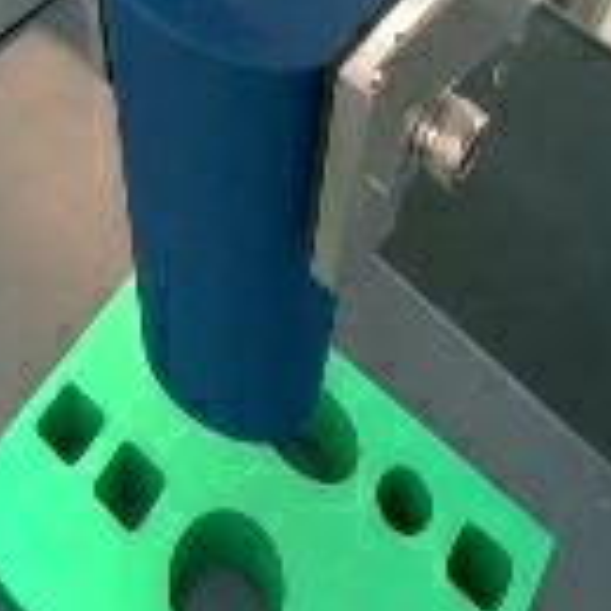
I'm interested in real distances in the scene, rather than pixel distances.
Query: Measure the point at (157, 552) to the point at (180, 242), straight line. Use a full sentence.
Result: The point at (180, 242) lies at a distance from the point at (157, 552) of about 21.4 centimeters.
Query: Now determine: the point at (260, 148) or the point at (312, 509), which is farther from the camera? Use a full sentence.
Result: When the point at (260, 148) and the point at (312, 509) are compared by camera distance, the farther is the point at (312, 509).
Query: distance camera the point at (180, 242)
Use a full sentence.
Result: The point at (180, 242) lies at roughly 14.3 centimeters from the camera.
Query: distance from camera to the point at (246, 331)? Use a full sentence.
Result: Looking through the camera, the point at (246, 331) is about 15.6 centimeters away.
Query: how far away is the point at (260, 148) from the point at (162, 58)
Use a full sentence.
Result: Measured in 3D, the distance from the point at (162, 58) to the point at (260, 148) is 2.0 centimeters.
Query: does the point at (495, 387) sit further than 33 centimeters away from the lens
Result: yes
Query: How far is the point at (157, 552) from me, looking through this camera? Use a full sentence.
Result: The point at (157, 552) appears at a camera distance of 33.1 centimeters.
